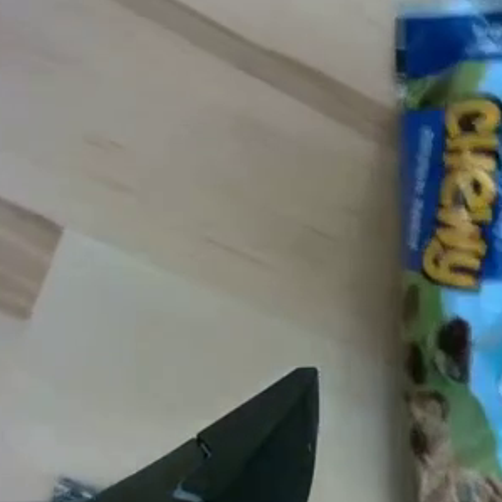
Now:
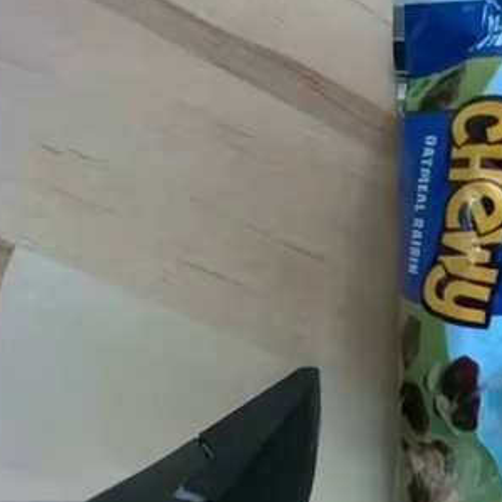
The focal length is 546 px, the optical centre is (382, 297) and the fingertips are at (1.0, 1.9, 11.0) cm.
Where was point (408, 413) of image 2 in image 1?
[409, 368]
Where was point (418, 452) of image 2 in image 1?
[418, 402]
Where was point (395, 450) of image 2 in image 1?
[397, 402]
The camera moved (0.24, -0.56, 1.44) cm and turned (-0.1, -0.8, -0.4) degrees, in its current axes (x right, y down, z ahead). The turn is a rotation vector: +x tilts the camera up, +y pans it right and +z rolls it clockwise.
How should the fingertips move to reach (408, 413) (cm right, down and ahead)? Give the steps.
Match in image 1: (409, 368)
Lens distortion: small
Corrected for the turn = (409, 368) rotated by (0.1, 0.8, 0.4) degrees = (416, 367)
Parallax in y = 367 - 413 = -46 px
Pixels from centre = 367 - 297 = 70 px
Depth = (focal length × move down - pixels from centre × move ahead) / parallax = (546 × (-0.56) - 70 × 1.44) / (-46) = (-305.76 - 100.8) / (-46) = -406.56 / (-46) = 8.8 cm
Right of the camera = (x - centre x) × depth / focal length = (408 - 382) × 8.8 / 546 = 0.4 cm
Down from the camera = (y - centre y) × depth / focal length = (413 - 297) × 8.8 / 546 = 1.9 cm
From the fingertips = (right, down, depth) - fingertips = (0.4, 1.9, 8.8) - (1.0, 1.9, 11.0) = (-0.6, 0.0, -2.2) cm
Would closing now pinch that exact spot? yes
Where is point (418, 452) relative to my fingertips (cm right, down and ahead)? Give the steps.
Match in image 1: (418, 402)
Lens distortion: small
Corrected for the turn = (418, 402) rotated by (0.1, 0.8, 0.4) degrees = (425, 401)
Parallax in y = 401 - 452 = -51 px
Pixels from centre = 401 - 297 = 104 px
Depth = (focal length × move down - pixels from centre × move ahead) / parallax = (546 × (-0.56) - 104 × 1.44) / (-51) = (-305.76 - 149.76) / (-51) = -455.52 / (-51) = 8.9 cm
Right of the camera = (x - centre x) × depth / focal length = (418 - 382) × 8.9 / 546 = 0.6 cm
Down from the camera = (y - centre y) × depth / focal length = (452 - 297) × 8.9 / 546 = 2.5 cm
From the fingertips = (right, down, depth) - fingertips = (0.6, 2.5, 8.9) - (1.0, 1.9, 11.0) = (-0.4, 0.6, -2.1) cm
Would closing now pinch that exact spot? yes
